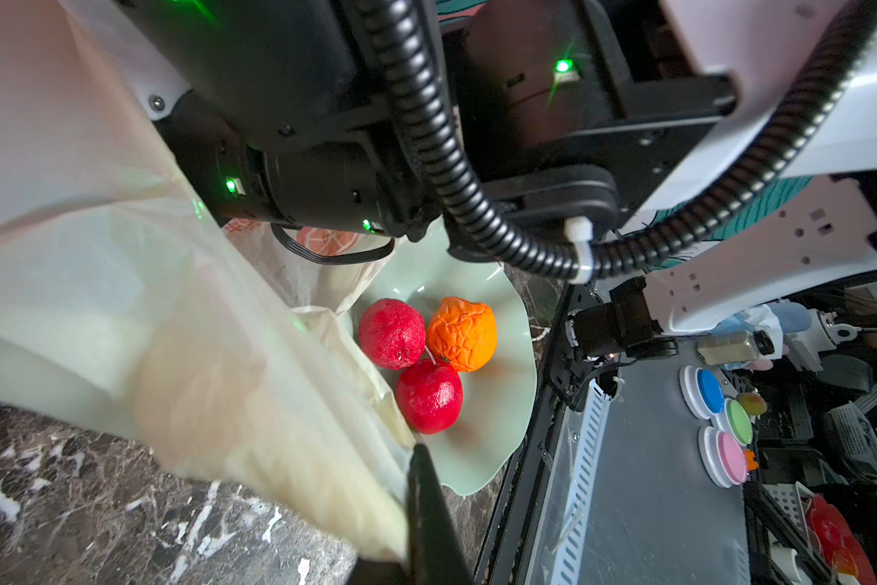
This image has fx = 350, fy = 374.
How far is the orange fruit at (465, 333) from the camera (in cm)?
32.0
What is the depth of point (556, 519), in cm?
37.6
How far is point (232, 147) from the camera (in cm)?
11.0
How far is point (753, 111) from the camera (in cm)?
7.9
